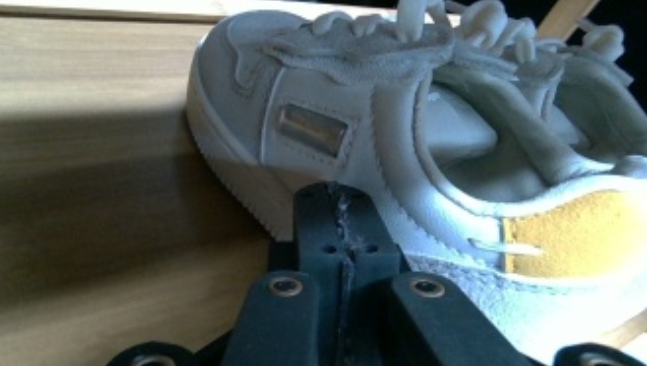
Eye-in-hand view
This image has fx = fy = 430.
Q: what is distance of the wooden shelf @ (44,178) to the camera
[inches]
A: 4.9
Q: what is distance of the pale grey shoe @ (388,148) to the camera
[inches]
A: 4.1
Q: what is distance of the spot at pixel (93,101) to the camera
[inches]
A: 6.0
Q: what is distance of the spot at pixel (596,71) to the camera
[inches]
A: 6.1
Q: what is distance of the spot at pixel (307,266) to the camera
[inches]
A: 3.2
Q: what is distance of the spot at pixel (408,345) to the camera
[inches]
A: 2.6
